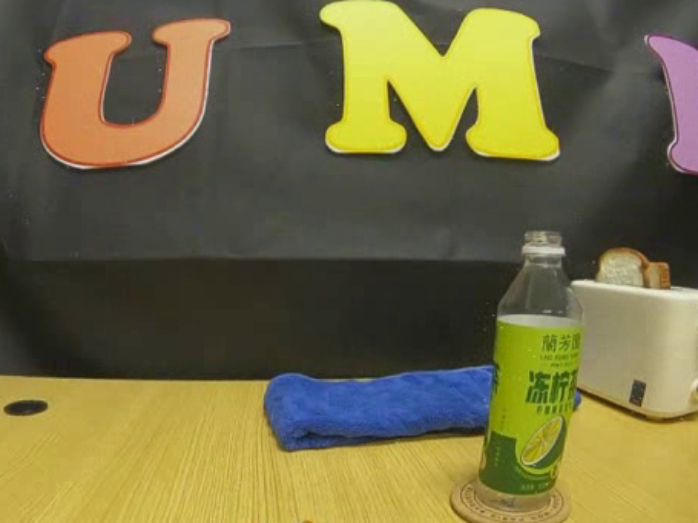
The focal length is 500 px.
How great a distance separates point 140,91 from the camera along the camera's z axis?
0.654 meters

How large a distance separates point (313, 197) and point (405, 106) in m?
0.200

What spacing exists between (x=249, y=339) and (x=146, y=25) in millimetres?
600

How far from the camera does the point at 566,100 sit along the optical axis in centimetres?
66.6

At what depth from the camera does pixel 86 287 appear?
61.3 cm

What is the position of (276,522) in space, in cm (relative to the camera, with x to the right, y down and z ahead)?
(-4.2, 18.9, 27.0)

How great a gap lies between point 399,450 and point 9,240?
63.6 centimetres

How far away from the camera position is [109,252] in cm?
62.0

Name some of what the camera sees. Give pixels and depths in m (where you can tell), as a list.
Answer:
- bread slice (623, 267): 0.550 m
- white toaster (652, 345): 0.448 m
- folded blue towel (368, 407): 0.458 m
- water bottle (533, 382)
- round coaster (511, 505): 0.273 m

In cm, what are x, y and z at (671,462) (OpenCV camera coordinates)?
(29.4, 18.0, 32.8)

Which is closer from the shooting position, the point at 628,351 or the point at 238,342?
the point at 628,351

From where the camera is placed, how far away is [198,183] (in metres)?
0.639

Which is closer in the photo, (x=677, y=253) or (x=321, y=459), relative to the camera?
(x=321, y=459)

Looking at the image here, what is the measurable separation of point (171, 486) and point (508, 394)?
0.831ft

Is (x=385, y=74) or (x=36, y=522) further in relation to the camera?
(x=385, y=74)

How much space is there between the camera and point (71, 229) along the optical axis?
61.9 cm

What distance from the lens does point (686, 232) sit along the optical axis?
0.664m

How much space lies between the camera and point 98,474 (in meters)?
0.315
